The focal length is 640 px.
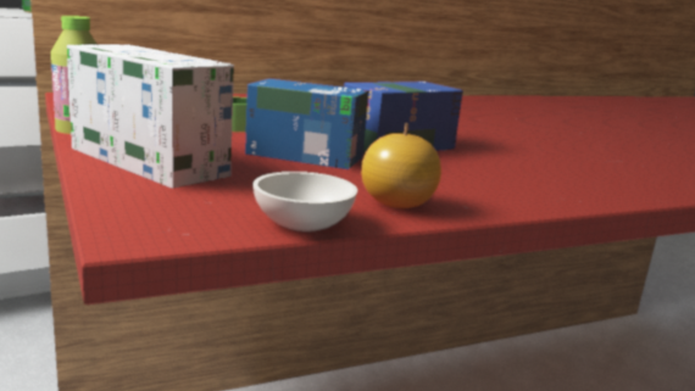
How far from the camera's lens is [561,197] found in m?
0.638

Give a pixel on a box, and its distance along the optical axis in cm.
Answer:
[306, 122], 66.8 cm

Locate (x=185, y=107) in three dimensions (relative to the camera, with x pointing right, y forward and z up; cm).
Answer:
(-14.0, 54.8, 7.6)

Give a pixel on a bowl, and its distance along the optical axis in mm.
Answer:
[304,190], 530 mm

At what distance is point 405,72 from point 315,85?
2.234 feet

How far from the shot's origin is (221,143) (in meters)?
0.590

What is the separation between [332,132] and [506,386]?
1.076m

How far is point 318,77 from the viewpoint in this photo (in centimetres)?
126.8

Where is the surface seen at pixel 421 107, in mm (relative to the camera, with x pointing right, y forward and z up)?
(86, 756, 103)

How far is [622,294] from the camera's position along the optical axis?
1.907 meters

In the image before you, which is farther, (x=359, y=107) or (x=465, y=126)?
(x=465, y=126)

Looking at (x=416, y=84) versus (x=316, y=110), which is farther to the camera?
(x=416, y=84)

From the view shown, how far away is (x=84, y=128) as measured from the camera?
0.634 m

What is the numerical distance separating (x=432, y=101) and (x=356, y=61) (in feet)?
1.837

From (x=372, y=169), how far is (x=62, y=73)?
1.291 ft

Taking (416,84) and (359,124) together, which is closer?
(359,124)

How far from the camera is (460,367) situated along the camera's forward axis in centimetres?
158.3

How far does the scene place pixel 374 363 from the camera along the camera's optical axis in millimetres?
1561

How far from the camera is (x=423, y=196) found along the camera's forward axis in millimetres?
540
